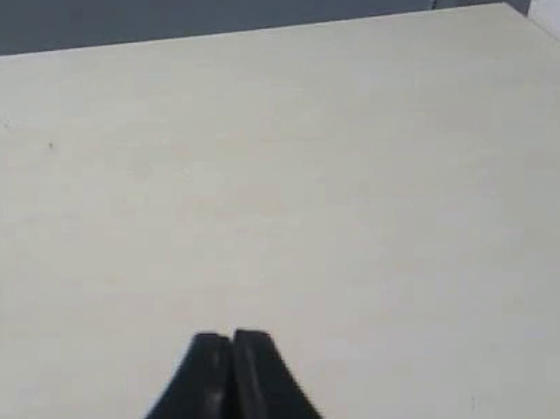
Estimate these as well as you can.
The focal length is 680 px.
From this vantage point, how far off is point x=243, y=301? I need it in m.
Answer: 0.369
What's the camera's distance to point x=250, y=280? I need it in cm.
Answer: 38.2
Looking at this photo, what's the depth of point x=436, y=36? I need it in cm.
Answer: 63.6
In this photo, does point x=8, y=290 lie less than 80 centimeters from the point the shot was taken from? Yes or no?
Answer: yes
